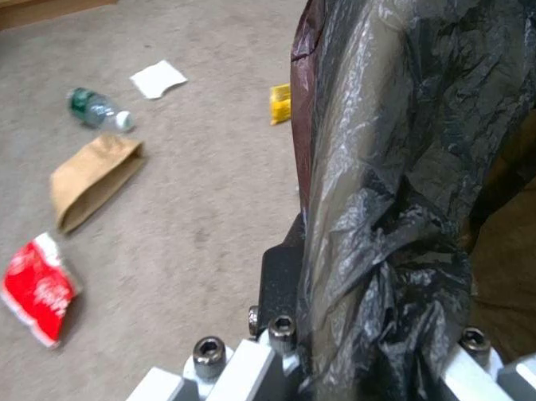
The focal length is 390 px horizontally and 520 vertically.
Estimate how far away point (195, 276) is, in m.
0.639
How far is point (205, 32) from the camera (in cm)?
109.4
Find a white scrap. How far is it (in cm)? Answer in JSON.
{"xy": [157, 79], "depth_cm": 98.0}
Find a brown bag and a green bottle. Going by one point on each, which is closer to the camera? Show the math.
Brown bag: at (94, 178), depth ≈ 71.1 cm
Green bottle: at (95, 109), depth ≈ 88.0 cm
Comparison: 71.1 < 88.0
Answer: brown bag
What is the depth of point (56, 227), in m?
0.708
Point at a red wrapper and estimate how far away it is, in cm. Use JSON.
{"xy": [37, 297], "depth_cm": 59.9}
